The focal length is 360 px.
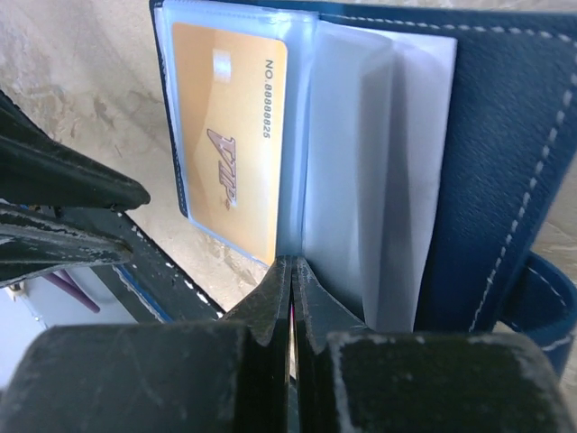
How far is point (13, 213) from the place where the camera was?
0.363 feet

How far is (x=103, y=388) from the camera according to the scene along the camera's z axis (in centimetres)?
3.0

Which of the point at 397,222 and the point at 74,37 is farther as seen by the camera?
the point at 74,37

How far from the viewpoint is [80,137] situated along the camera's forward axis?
0.251 metres

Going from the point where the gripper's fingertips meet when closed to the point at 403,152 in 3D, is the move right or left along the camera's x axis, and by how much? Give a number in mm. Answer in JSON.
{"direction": "right", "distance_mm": 31}

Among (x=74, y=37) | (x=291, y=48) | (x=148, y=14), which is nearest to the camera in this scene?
(x=291, y=48)

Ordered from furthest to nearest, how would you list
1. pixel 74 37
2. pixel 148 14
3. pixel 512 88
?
pixel 74 37, pixel 148 14, pixel 512 88

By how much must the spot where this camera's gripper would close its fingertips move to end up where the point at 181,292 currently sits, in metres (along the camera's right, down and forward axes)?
(-0.076, 0.030, 0.092)

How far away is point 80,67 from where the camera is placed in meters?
0.210

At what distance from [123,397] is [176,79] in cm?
13.3

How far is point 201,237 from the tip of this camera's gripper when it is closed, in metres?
0.075

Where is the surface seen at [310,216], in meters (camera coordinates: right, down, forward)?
(0.005, -0.002, 0.126)

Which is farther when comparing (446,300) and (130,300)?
(130,300)

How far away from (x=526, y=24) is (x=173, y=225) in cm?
19.4

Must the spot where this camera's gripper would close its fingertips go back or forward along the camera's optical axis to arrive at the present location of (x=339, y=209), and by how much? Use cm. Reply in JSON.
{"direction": "back", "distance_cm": 3.4}

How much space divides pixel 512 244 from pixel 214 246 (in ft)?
0.488

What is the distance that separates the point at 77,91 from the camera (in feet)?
0.741

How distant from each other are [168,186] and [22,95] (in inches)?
7.54

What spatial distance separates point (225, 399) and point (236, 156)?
0.109 meters

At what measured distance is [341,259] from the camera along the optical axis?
0.398ft

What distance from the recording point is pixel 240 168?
13.2cm

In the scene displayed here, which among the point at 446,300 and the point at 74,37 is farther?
the point at 74,37

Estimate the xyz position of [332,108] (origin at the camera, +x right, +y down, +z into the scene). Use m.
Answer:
(0.011, -0.033, 0.104)

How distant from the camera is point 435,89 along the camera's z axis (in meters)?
0.086

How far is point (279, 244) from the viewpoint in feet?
0.451

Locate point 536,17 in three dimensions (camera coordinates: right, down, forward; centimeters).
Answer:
(5.0, -4.2, 7.2)

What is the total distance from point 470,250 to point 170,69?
0.410 ft
